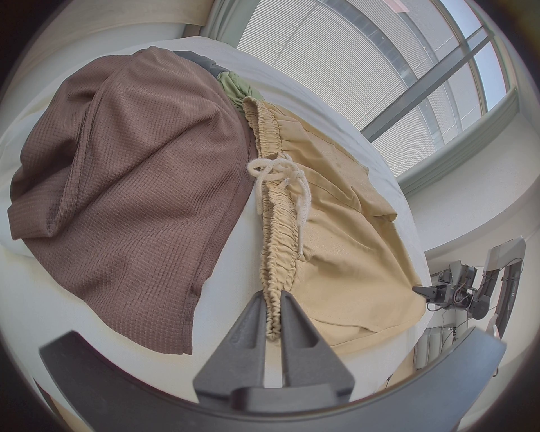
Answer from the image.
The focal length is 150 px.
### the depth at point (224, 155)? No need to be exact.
The camera is 15cm from point (224, 155).

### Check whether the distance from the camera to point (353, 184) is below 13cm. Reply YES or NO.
NO.

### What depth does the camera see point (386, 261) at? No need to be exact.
That's 23cm.

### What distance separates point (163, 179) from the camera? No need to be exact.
Its depth is about 10cm.

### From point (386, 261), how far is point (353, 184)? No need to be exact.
~17cm

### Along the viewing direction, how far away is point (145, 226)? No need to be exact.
Depth: 8cm.

